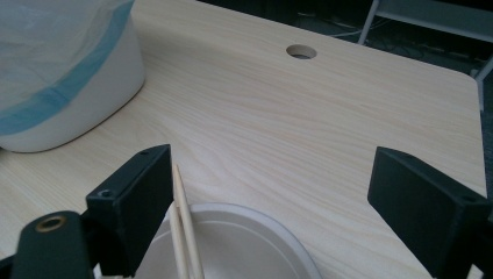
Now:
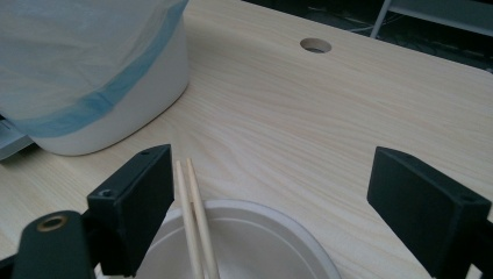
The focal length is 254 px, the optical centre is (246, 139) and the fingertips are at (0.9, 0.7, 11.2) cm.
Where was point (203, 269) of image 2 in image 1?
[189, 270]
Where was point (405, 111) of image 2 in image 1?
[387, 113]
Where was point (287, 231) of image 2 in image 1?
[271, 233]
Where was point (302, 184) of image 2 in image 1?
[288, 186]
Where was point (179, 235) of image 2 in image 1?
[166, 238]
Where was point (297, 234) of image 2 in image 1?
[280, 235]
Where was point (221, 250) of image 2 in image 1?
[206, 252]
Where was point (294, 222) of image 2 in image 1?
[278, 224]
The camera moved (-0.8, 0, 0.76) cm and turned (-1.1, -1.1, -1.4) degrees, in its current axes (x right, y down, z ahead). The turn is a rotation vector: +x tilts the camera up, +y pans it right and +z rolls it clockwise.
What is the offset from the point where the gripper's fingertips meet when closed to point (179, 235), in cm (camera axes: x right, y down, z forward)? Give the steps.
Same point in image 1: (166, 238)
Lens distortion: small
Without the rotation = (166, 238) rotated by (1.1, 1.1, 1.4) degrees = (170, 230)
Disparity in x = 170 − 179 = -9 px, too small to triangulate
Depth by eye ≈ 15.3 cm
Right of the camera = (x − centre x) × depth ÷ focal length = (179 − 246) × 15.3 ÷ 254 = -4.0 cm
Down from the camera = (y − centre y) × depth ÷ focal length = (235 − 139) × 15.3 ÷ 254 = 5.8 cm
Offset = (right, down, depth) − fingertips = (-4.0, 5.8, 15.3) − (0.9, 0.7, 11.2) = (-4.9, 5.1, 4.1) cm
Between the fingers? no
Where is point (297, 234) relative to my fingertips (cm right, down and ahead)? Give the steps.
Same point in image 1: (280, 235)
Lens distortion: small, but the point shifts too little to triangulate reliably
Depth by eye ≈ 14.7 cm
Right of the camera = (x − centre x) × depth ÷ focal length = (297 − 246) × 14.7 ÷ 254 = 3.0 cm
Down from the camera = (y − centre y) × depth ÷ focal length = (234 − 139) × 14.7 ÷ 254 = 5.5 cm
Offset = (right, down, depth) − fingertips = (3.0, 5.5, 14.7) − (0.9, 0.7, 11.2) = (2.1, 4.8, 3.5) cm
Between the fingers? no
